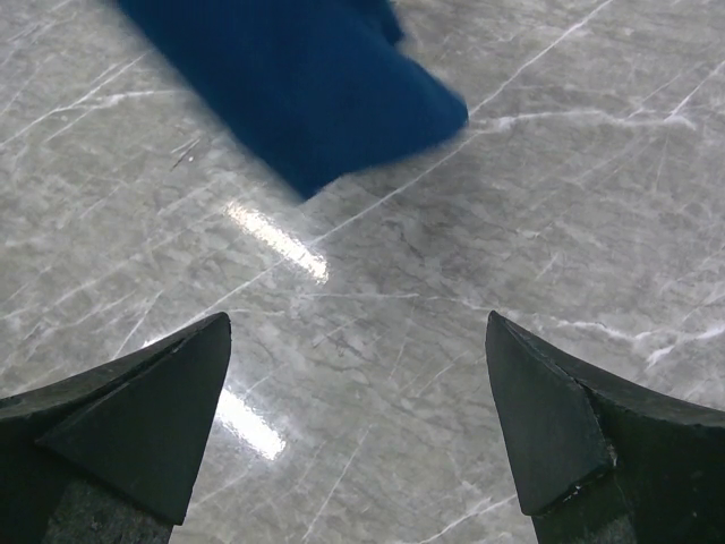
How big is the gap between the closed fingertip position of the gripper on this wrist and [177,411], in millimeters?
61

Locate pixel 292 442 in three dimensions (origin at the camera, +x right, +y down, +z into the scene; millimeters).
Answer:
(-57, 125, 322)

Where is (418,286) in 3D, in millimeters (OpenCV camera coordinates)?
(36, 13, 346)

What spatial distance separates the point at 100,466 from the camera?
0.079 metres

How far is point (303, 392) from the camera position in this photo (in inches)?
13.08

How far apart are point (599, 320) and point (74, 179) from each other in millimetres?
478

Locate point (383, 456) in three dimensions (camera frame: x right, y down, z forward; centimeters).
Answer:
(0.8, 13.0, 31.1)

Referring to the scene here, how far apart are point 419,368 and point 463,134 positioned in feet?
0.662

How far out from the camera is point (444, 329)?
1.092 ft

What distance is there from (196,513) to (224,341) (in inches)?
9.48

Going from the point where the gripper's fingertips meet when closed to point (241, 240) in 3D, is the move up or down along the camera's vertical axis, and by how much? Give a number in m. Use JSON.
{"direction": "up", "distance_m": 0.043}

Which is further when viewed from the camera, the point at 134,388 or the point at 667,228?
the point at 667,228

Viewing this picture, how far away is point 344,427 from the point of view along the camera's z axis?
32.1 cm

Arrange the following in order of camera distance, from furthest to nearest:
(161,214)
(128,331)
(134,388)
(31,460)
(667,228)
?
(161,214)
(128,331)
(667,228)
(134,388)
(31,460)

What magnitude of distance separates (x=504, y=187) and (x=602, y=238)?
0.084 m

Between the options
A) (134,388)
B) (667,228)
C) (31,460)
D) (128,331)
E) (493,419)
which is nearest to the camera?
(31,460)

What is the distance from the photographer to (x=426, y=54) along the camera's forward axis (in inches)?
16.31

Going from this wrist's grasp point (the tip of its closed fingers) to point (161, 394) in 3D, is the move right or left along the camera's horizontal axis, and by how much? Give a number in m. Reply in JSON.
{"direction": "left", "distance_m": 0.043}

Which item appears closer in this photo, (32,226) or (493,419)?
(493,419)

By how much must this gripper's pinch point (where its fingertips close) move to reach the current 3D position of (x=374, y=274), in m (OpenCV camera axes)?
(0.008, -0.014, 0.204)

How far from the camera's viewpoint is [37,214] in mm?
416

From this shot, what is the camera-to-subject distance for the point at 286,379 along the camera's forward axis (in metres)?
0.337

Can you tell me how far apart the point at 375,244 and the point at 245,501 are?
212 mm

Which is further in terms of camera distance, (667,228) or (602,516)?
(667,228)

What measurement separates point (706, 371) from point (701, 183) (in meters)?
0.145

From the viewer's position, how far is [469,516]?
0.293 metres

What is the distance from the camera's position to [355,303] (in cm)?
34.9
